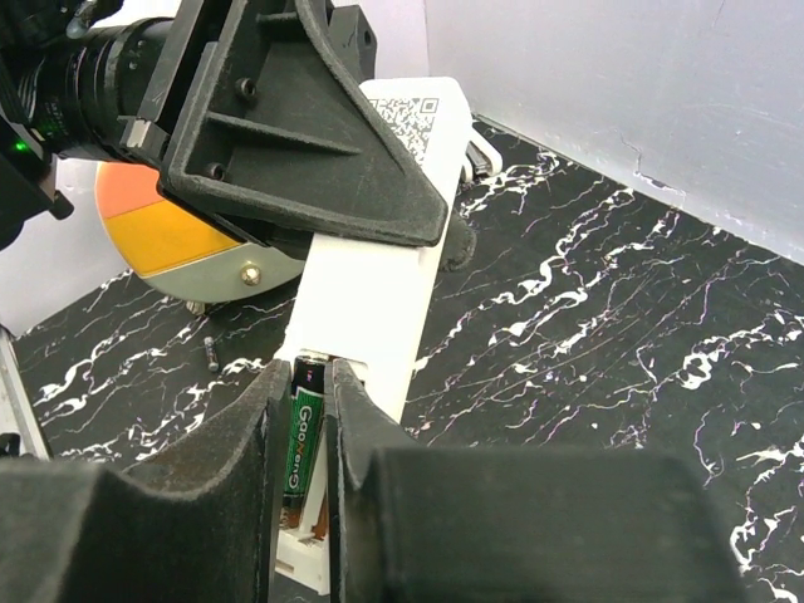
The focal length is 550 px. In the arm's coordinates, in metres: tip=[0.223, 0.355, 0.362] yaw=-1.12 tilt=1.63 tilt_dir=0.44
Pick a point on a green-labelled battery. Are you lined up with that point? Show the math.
Green-labelled battery: at (307, 434)
Where the gripper would land if lowered vertically: (307, 377)
Error right in the picture ≈ -0.002 m
Error up in the picture ≈ -0.013 m
Picture right, in the arm's axes = (cos(yaw), sin(yaw)) = (cos(-1.12), sin(-1.12)) = (0.436, -0.900)
Picture up, in the arm's axes = (-sin(yaw), cos(yaw)) = (0.900, 0.436)
Move = error right × picture right + error up × picture up = -0.002 × (0.436, -0.900) + (-0.013) × (0.900, 0.436) = (-0.013, -0.004) m
Goal = tip + move = (0.223, 0.355) + (-0.013, -0.004) = (0.210, 0.351) m
Distance to move = √((-0.013)² + (-0.004)²) = 0.014 m
Lined up (within 0.02 m)? 0.014 < 0.02, so yes
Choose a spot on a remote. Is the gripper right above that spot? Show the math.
Remote: at (391, 277)
Where the gripper would land if lowered vertically: (307, 377)
Error right in the picture ≈ 0.027 m
Error up in the picture ≈ 0.020 m
Picture right, in the arm's axes = (cos(yaw), sin(yaw)) = (cos(-1.12), sin(-1.12)) = (0.436, -0.900)
Picture up, in the arm's axes = (-sin(yaw), cos(yaw)) = (0.900, 0.436)
Move = error right × picture right + error up × picture up = 0.027 × (0.436, -0.900) + 0.020 × (0.900, 0.436) = (0.030, -0.016) m
Goal = tip + move = (0.223, 0.355) + (0.030, -0.016) = (0.253, 0.339) m
Distance to move = √(0.030² + (-0.016)²) = 0.034 m
Lined up (within 0.02 m)? 0.034 ≥ 0.02, so no
